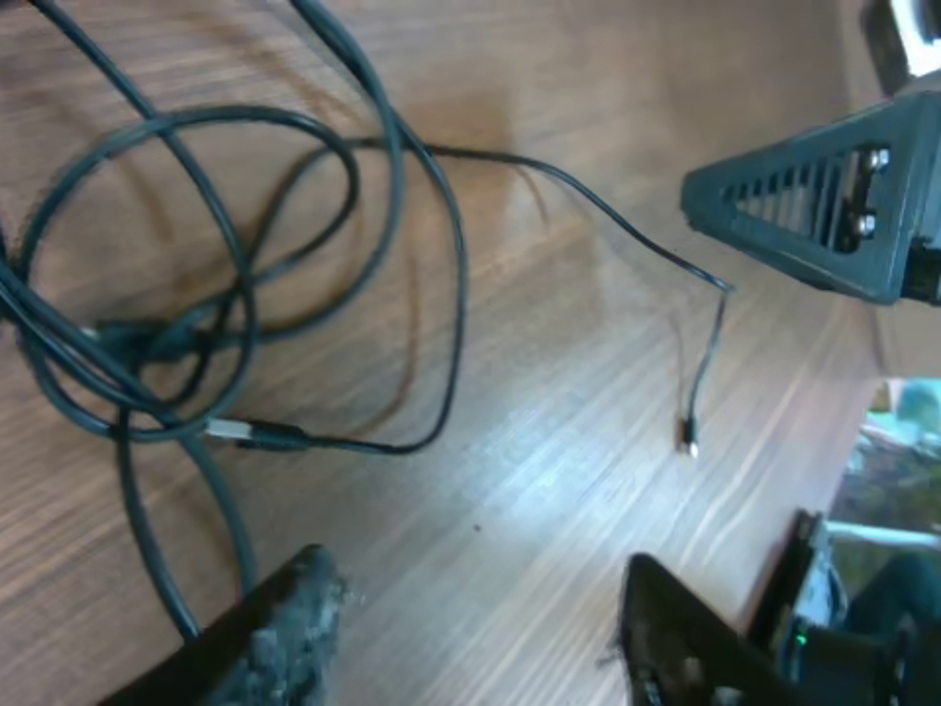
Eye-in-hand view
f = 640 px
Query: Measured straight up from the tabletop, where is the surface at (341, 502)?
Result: 0.0 centimetres.
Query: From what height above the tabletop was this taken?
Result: 18.9 centimetres.
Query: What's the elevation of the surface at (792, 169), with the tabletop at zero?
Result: 11.8 centimetres.
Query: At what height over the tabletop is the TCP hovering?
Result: 12.3 centimetres.
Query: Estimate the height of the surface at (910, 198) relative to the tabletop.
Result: 15.3 centimetres.
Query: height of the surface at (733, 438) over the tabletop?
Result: 0.0 centimetres.
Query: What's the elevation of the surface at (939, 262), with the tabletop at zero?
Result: 15.7 centimetres.
